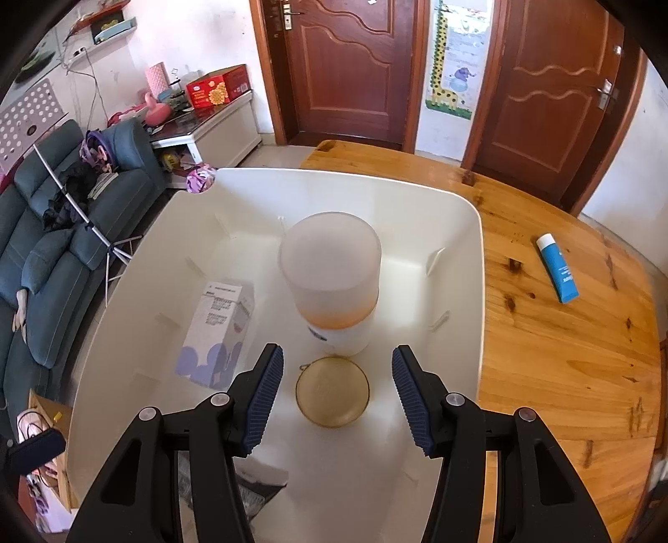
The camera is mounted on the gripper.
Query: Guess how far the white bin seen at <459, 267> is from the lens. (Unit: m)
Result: 0.167
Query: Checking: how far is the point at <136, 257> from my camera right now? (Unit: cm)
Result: 15.2
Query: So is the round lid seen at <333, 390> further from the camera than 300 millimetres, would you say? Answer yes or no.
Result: No.
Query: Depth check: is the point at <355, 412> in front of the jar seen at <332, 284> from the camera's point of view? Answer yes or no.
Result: No.
